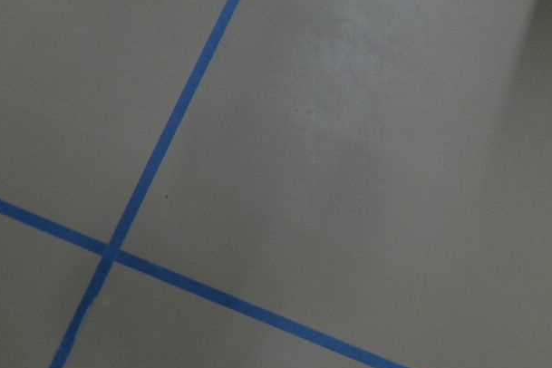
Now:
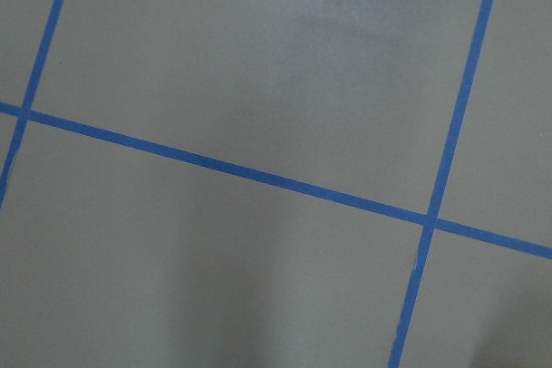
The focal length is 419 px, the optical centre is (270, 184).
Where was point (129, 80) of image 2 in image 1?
[245, 230]
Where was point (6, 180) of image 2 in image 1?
[74, 335]
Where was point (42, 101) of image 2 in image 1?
[133, 241]
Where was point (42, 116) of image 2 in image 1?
[130, 258]
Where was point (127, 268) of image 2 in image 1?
out of view
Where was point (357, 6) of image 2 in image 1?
[505, 185]
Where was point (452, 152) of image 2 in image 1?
out of view
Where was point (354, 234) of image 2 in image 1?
out of view
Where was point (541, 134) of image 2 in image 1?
out of view
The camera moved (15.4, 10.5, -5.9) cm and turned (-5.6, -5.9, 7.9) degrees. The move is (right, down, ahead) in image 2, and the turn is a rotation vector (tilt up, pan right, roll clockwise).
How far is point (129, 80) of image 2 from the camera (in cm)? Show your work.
In image 1: (245, 230)
Lens distortion: small
With the camera's turn undone = (245, 230) rotated by (5.6, 5.9, -7.9) degrees = (292, 189)
Disparity in x = 292 - 129 = 163 px
Pixels from centre = 292 - 270 = 22 px
Depth = (focal length * move right - pixels from centre * move ahead) / disparity = (419 * 15.4 - 22 * (-5.9)) / 163 = (6452.6 - (-129.8)) / 163 = 6582.4 / 163 = 40.4 cm
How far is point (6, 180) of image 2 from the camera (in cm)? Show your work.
In image 1: (74, 335)
Lens distortion: small
With the camera's turn undone = (74, 335) rotated by (5.6, 5.9, -7.9) degrees = (147, 306)
Disparity in x = 147 - 6 = 141 px
Pixels from centre = 147 - 270 = -123 px
Depth = (focal length * move right - pixels from centre * move ahead) / disparity = (419 * 15.4 - (-123) * (-5.9)) / 141 = (6452.6 - 725.7) / 141 = 5726.9 / 141 = 40.6 cm
